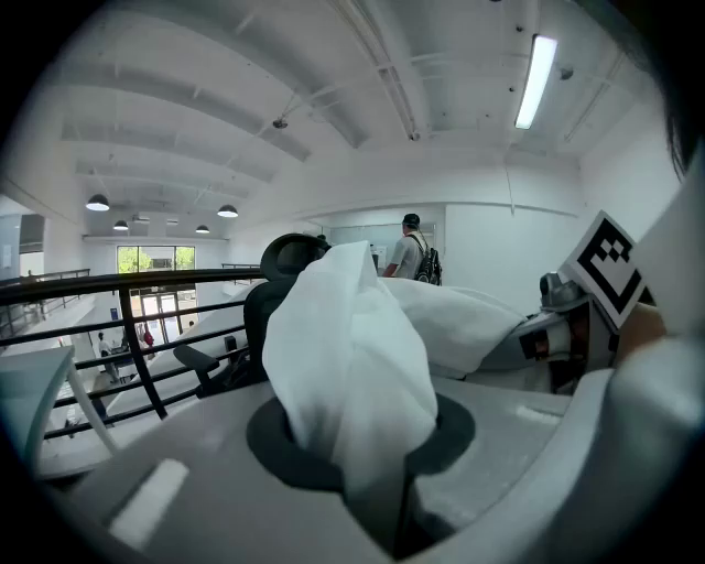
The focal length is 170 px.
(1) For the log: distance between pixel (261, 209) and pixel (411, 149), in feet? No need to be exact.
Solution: 15 ft
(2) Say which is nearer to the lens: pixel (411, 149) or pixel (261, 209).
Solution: Going with pixel (411, 149).
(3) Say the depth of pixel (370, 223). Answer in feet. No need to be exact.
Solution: Looks like 16 ft.
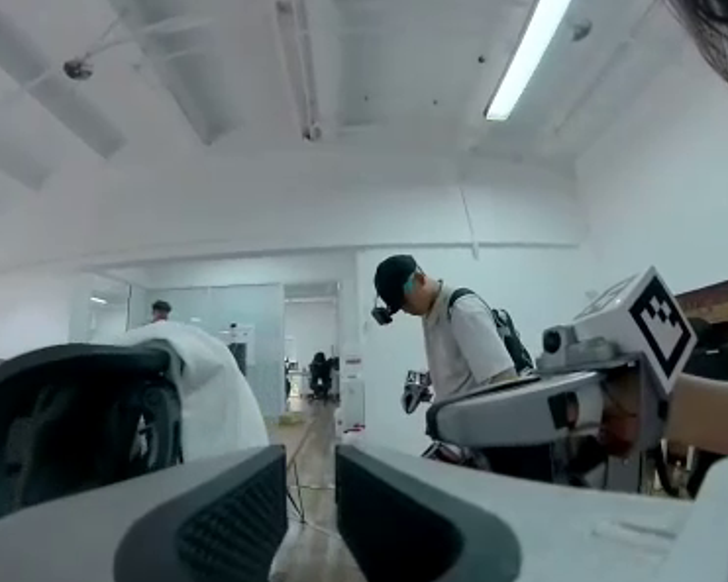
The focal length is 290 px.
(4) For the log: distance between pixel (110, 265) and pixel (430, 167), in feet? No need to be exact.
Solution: 12 ft
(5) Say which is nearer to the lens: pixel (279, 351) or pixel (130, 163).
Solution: Going with pixel (130, 163).
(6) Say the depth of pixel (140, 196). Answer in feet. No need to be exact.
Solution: Looks like 9 ft.
